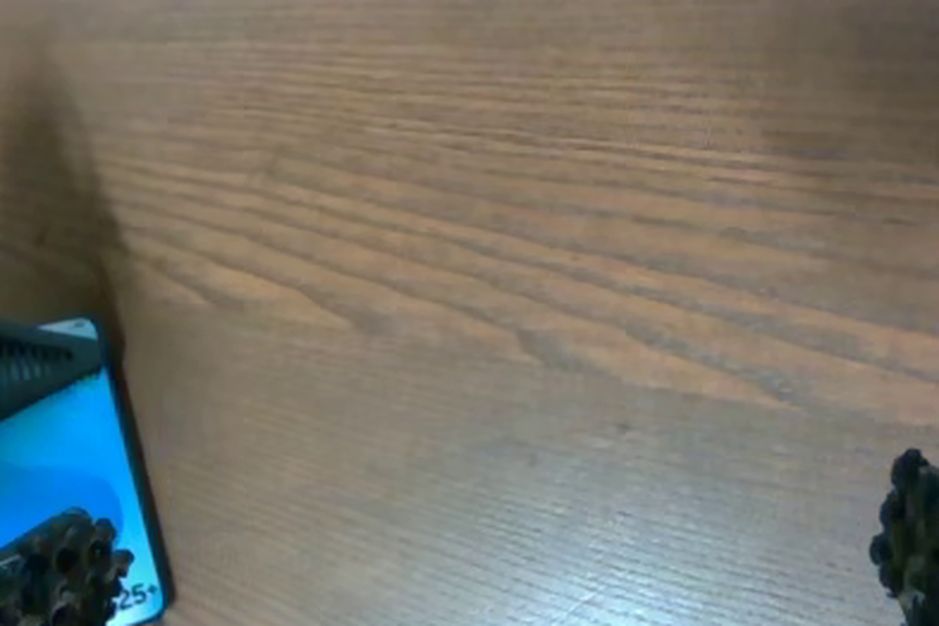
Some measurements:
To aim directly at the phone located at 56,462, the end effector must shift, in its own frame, down.
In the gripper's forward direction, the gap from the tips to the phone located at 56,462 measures 21.4 cm.
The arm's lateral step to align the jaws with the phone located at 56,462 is 19.1 cm to the left.
